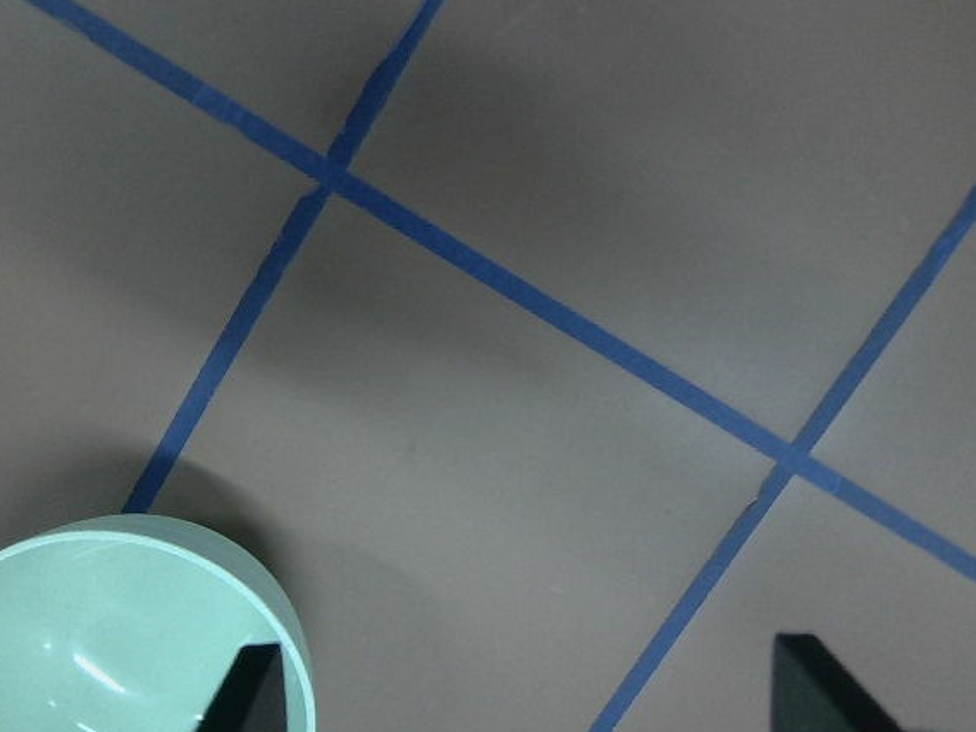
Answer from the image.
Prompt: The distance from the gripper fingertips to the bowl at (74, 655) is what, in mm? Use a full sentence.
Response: From the end effector fingertips to the bowl it is 263 mm.

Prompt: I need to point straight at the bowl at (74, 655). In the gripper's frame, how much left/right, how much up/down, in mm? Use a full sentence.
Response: The sideways and vertical offset from the gripper's axis to the bowl at (74, 655) is 180 mm left and 85 mm down.

